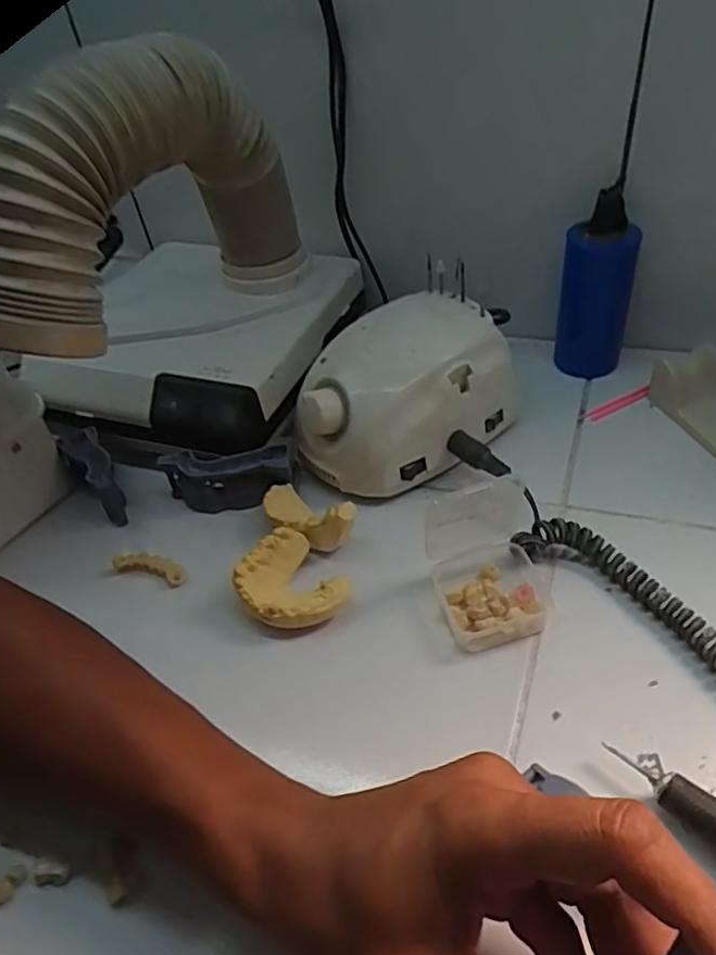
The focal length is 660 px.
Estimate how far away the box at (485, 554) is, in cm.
36.3
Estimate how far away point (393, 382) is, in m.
0.408
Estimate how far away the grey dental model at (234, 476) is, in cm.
44.2
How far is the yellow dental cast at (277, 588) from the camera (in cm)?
36.9
